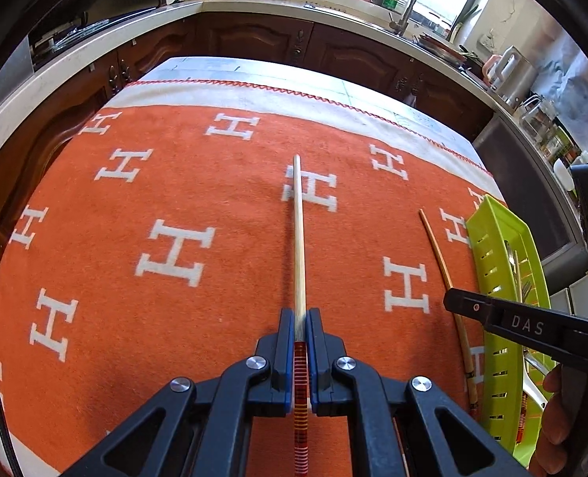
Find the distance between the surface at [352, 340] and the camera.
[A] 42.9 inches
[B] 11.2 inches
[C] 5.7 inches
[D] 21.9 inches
C
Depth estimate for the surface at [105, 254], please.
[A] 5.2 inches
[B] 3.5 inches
A
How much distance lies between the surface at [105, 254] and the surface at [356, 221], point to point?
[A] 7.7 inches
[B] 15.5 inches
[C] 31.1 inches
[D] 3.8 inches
A
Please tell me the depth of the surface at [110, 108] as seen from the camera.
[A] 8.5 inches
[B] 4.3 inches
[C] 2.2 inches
A
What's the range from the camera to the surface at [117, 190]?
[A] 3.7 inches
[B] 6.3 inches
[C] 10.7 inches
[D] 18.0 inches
B
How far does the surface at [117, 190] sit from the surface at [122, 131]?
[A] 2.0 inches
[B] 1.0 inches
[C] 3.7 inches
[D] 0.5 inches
C
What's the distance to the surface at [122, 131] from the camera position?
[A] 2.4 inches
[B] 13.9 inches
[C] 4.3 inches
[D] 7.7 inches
D
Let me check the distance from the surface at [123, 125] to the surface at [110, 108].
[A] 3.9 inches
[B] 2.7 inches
B
